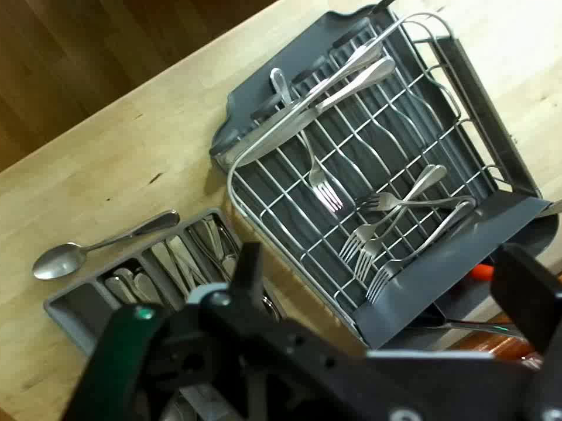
**Depth to the drying rack at pixel (374, 137), please. I need it in centimeters. Digits only.**
58.1

**Depth to point (383, 127), please. I need it in centimeters. Digits only.**
56.3

**Depth to point (93, 164), please. I need it in centimeters. Digits only.**
55.5

**Depth to the forks at pixel (319, 178), please. I need it in centimeters. Digits only.**
57.7

**Depth to point (468, 28), please. I need it in centimeters. Digits only.**
58.3

**Depth to point (378, 135), please. I need it in centimeters. Digits only.**
58.2

**From where this photo was taken, how far away is point (496, 97) in centimeters? Digits only.**
62.2

**Compute the norm of the vector from the forks at pixel (319, 178) to the drying rack at pixel (374, 137). I need it in centimeters. Digits only.**
9.4

